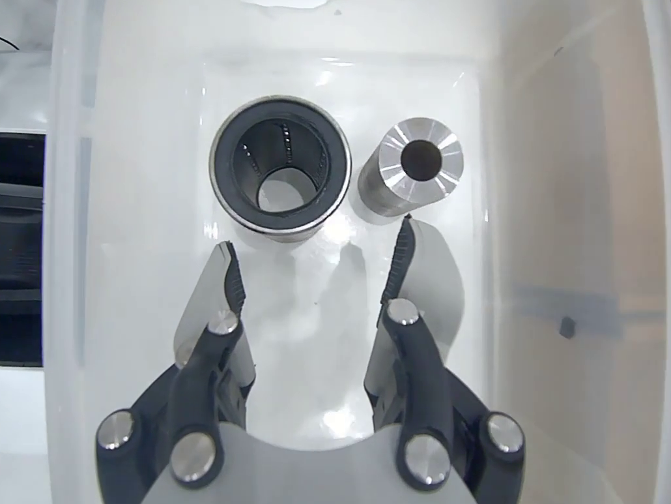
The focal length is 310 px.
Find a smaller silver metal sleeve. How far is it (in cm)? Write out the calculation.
Location: (412, 176)
Edges: (377, 146), (447, 195)
Apparent size = √((447 - 377)² + (195 - 146)²) = 85 px
Physical size ≈ 3.6 cm
Depth = focal length · physical size / apparent size = 310 · 3.6 / 85 = 13.1 cm
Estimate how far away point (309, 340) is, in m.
0.177
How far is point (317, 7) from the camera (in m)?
0.145
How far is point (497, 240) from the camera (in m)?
0.176
